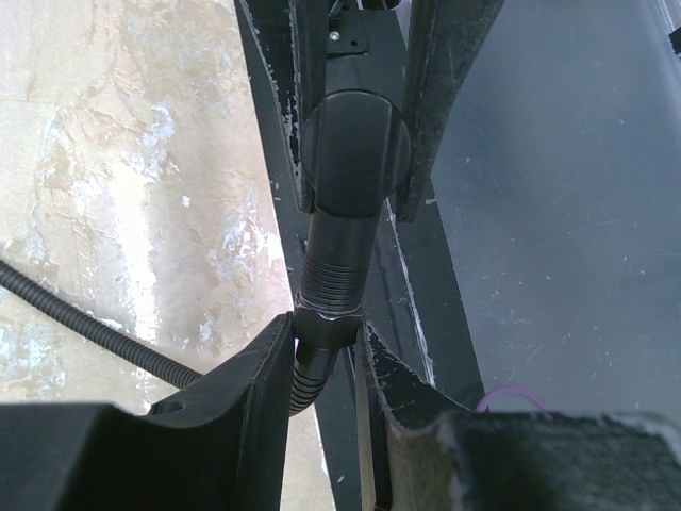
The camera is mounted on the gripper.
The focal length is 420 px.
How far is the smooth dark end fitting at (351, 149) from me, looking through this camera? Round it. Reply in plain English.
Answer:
The camera sees the smooth dark end fitting at (351, 149) at a depth of 3 inches.
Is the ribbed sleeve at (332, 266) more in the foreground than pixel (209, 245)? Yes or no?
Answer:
Yes.
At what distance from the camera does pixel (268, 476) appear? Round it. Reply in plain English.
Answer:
The photo places pixel (268, 476) at a depth of 4 inches.
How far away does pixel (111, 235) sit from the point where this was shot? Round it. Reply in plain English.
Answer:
From the lens, pixel (111, 235) is about 13 inches away.
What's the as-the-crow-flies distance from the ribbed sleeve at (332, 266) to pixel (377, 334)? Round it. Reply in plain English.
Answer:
distance from the ribbed sleeve at (332, 266) to pixel (377, 334) is roughly 1 inch
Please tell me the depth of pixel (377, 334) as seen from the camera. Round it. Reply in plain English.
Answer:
From the viewpoint of this photo, pixel (377, 334) is 5 inches away.
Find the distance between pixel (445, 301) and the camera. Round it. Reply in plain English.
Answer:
The distance from the camera to pixel (445, 301) is 15 inches.
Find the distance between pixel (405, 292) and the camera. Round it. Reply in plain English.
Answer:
The camera sees pixel (405, 292) at a depth of 15 inches.
